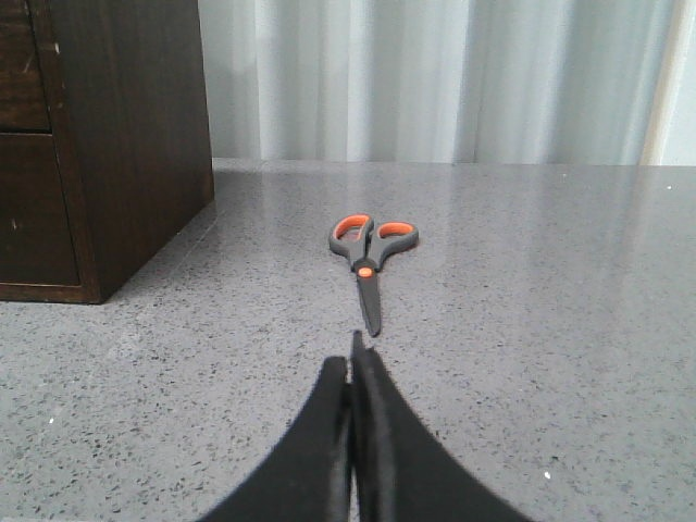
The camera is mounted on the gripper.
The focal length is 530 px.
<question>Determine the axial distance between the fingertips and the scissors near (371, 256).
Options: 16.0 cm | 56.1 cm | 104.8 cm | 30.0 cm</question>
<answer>30.0 cm</answer>
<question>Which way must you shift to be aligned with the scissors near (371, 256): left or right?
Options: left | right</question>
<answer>right</answer>
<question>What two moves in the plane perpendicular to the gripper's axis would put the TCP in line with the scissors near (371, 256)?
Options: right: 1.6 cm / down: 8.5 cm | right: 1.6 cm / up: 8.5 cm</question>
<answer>right: 1.6 cm / down: 8.5 cm</answer>
